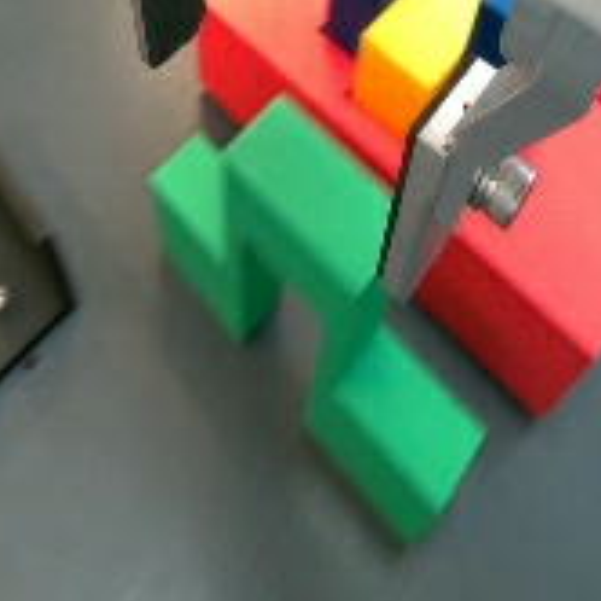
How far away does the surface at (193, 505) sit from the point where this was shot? 25 centimetres
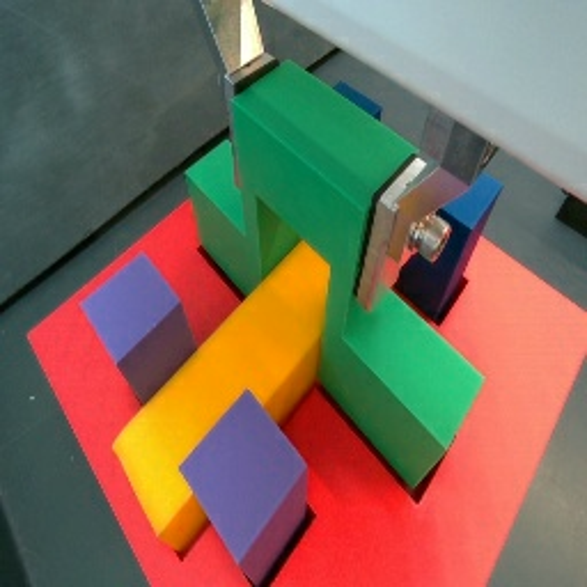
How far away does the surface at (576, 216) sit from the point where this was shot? 29 centimetres
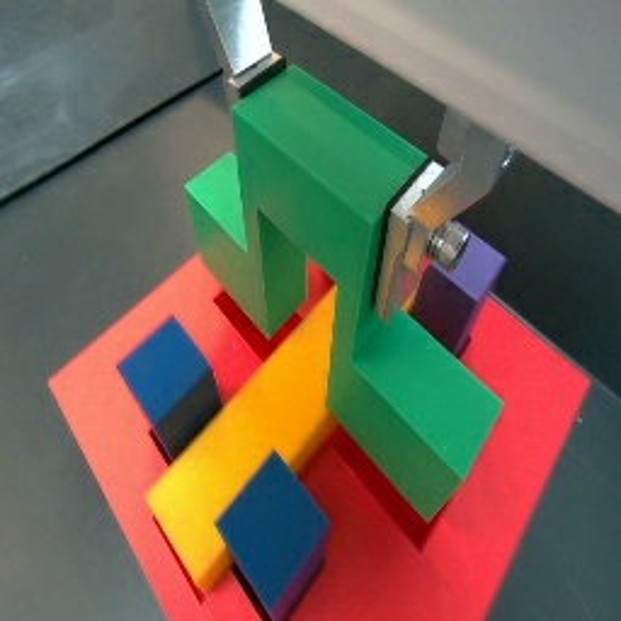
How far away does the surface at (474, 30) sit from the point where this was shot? 6 centimetres
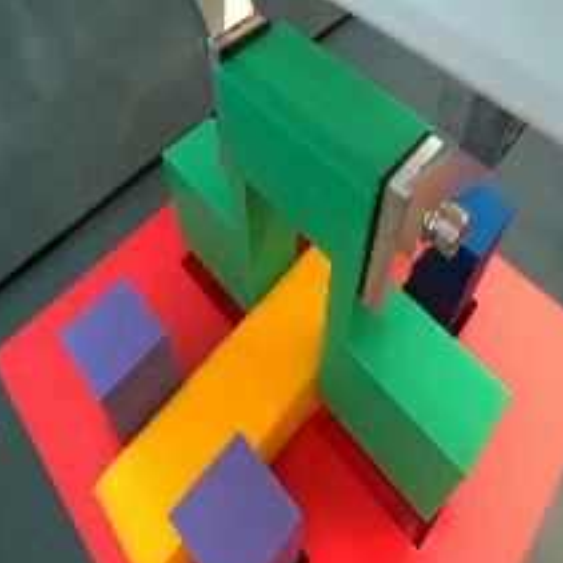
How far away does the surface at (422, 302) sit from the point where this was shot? 21 centimetres
